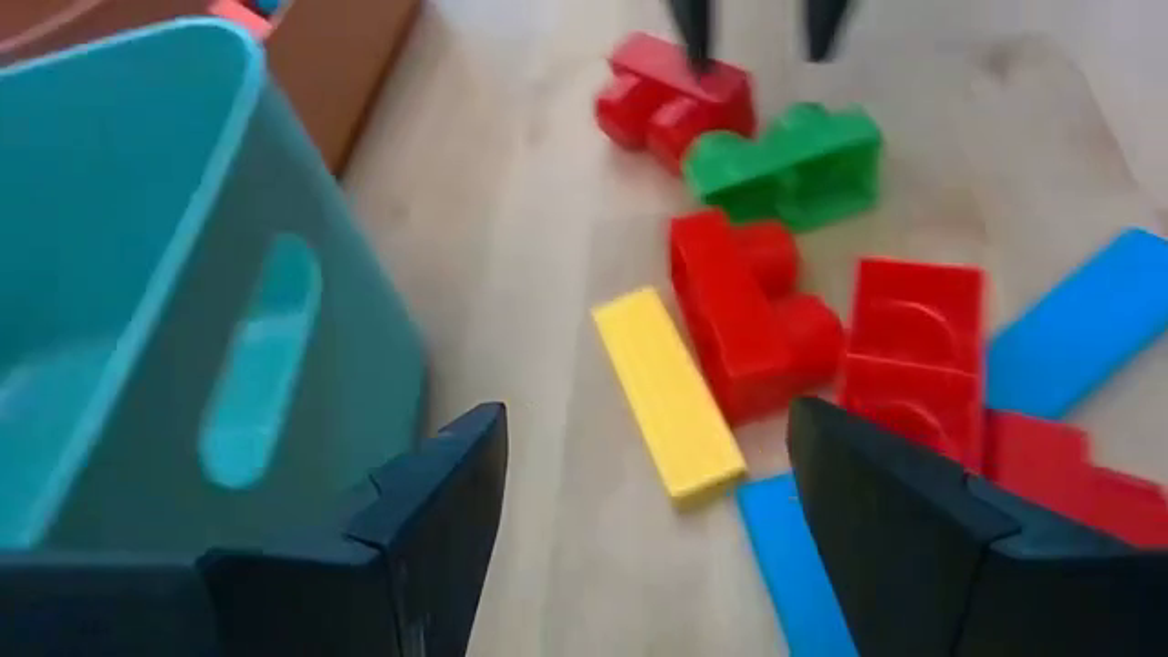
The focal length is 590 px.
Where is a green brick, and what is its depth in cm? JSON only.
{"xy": [796, 176], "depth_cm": 20.0}
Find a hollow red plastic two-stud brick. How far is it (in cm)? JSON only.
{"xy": [763, 329], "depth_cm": 16.7}
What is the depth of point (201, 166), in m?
0.197
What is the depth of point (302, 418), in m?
0.143
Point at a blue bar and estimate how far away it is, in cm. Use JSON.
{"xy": [1097, 318], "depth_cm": 16.0}
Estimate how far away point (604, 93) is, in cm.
24.9
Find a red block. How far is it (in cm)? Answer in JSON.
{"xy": [909, 385], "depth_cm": 14.4}
